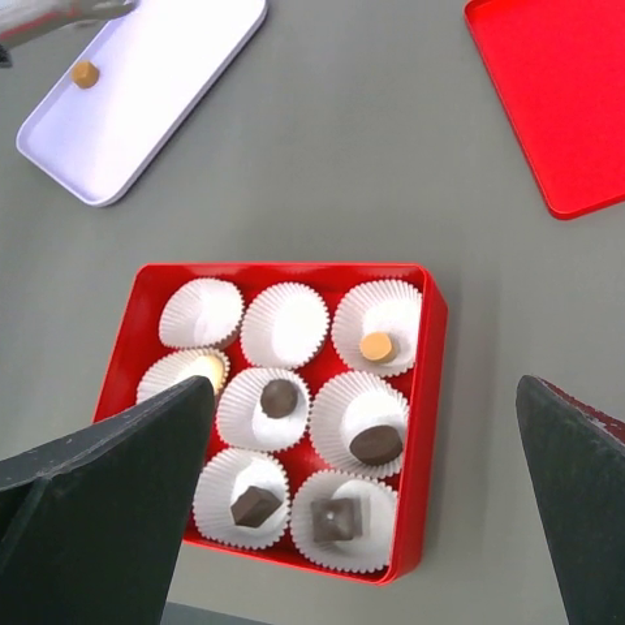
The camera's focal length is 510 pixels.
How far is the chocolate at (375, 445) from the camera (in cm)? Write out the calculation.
Real size ~ 2.5 cm
Edges: (370, 429), (382, 464)
Apparent size = sqrt((382 - 370)**2 + (464 - 429)**2) = 37 px
Depth = focal length * real size / apparent size = 510 * 2.5 / 37 = 34.5 cm
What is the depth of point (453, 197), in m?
0.421
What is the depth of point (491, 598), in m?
0.320
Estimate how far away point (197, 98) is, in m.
0.546
